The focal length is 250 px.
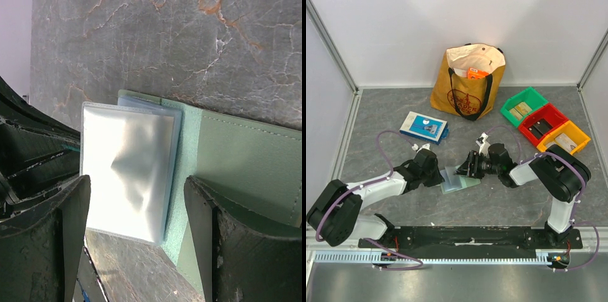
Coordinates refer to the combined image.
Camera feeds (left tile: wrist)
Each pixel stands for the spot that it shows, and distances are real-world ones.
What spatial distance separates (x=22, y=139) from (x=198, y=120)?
0.409 ft

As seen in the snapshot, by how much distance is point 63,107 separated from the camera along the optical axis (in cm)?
35.6

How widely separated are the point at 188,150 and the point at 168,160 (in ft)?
0.048

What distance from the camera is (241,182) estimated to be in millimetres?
122

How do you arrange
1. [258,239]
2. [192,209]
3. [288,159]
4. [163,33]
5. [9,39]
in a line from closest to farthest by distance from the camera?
[258,239] < [288,159] < [192,209] < [163,33] < [9,39]

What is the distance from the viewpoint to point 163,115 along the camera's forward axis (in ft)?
0.491

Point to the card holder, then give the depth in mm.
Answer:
(243, 157), 120 mm

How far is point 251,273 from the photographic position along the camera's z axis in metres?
0.066

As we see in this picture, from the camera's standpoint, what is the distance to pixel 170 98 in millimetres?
164

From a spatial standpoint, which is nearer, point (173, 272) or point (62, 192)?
point (62, 192)

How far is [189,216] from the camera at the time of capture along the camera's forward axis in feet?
0.461

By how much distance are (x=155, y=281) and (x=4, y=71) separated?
0.593 m

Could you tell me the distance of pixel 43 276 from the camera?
0.075 meters

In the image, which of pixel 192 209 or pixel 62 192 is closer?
pixel 62 192

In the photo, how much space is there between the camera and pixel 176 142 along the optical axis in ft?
0.504

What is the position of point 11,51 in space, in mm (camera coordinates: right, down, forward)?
(-323, -230, 555)

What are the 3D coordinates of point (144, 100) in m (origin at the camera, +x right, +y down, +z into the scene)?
(-0.005, -0.037, 0.180)

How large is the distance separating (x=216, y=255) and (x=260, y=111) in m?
0.066
